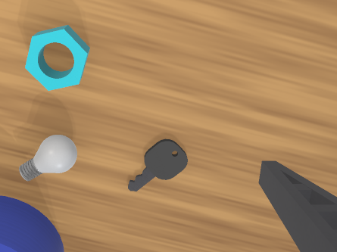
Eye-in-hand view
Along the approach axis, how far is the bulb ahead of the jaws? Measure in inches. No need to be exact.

~4 in

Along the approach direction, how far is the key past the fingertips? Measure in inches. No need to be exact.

~5 in

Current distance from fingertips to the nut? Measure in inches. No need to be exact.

~5 in

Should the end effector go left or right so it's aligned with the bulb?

Left

